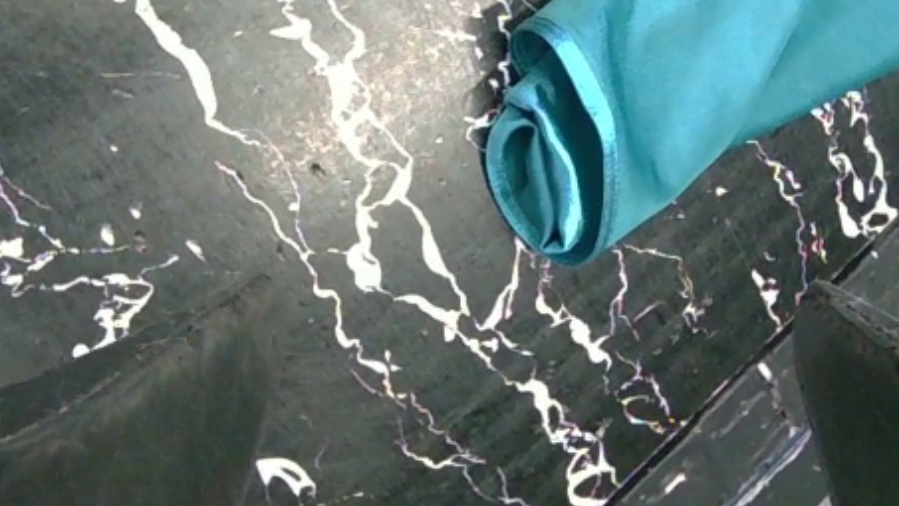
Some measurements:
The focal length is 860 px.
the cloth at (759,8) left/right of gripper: right
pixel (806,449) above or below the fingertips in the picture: below
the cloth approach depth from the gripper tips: 215 mm
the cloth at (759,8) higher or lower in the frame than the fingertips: higher
